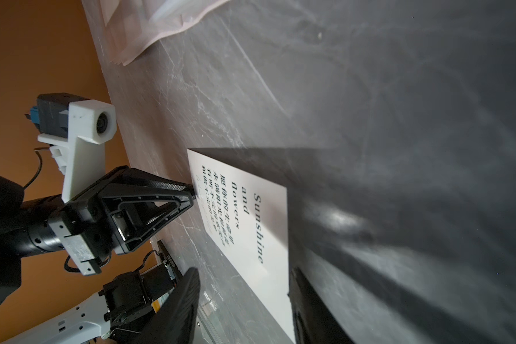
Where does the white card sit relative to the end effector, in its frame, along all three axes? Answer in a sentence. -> I'd say 0.002 m left, 0.001 m up and 0.057 m forward.
